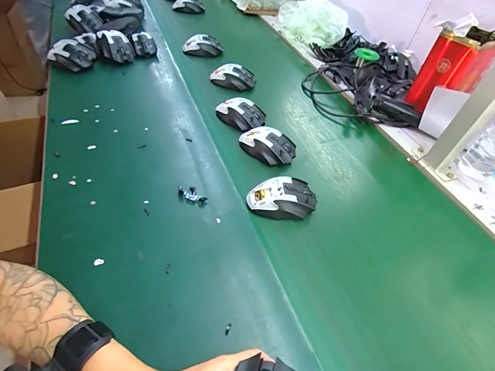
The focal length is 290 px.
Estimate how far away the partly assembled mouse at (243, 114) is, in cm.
65.1
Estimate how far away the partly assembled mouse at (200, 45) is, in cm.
86.3
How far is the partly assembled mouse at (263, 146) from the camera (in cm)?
58.5
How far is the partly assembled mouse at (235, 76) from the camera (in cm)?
75.6
